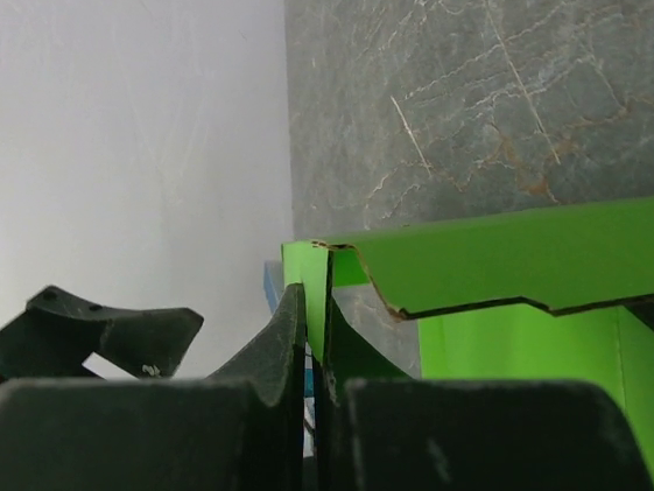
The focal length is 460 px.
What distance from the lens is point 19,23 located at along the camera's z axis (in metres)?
0.55

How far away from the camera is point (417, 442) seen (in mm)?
32

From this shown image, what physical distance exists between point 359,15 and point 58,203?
1.669 feet

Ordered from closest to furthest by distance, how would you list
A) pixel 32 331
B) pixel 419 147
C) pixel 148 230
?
pixel 419 147 < pixel 32 331 < pixel 148 230

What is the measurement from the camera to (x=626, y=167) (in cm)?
12.7

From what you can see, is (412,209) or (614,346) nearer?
(614,346)

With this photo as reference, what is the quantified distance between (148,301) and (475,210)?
0.60 metres

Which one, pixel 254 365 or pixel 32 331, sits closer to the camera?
pixel 254 365

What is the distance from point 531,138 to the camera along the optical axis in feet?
0.53

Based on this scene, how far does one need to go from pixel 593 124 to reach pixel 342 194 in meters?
0.27

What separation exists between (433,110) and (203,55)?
0.48 metres

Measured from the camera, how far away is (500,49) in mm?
174

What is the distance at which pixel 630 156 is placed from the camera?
0.13 metres

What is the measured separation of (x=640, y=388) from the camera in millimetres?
122

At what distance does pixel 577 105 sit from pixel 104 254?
2.136 feet

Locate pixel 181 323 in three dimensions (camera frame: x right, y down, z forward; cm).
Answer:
(-8.0, 4.3, 24.8)

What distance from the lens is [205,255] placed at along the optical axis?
687 millimetres

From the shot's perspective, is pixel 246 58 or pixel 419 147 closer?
pixel 419 147

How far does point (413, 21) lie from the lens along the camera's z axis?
239 mm

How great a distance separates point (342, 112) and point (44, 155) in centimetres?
45.2

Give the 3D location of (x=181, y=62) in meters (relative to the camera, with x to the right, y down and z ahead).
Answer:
(-0.197, -0.247, 0.604)

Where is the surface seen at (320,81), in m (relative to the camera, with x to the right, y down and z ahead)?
(-0.007, -0.156, 0.431)

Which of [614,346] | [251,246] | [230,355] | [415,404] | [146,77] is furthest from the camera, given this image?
[230,355]
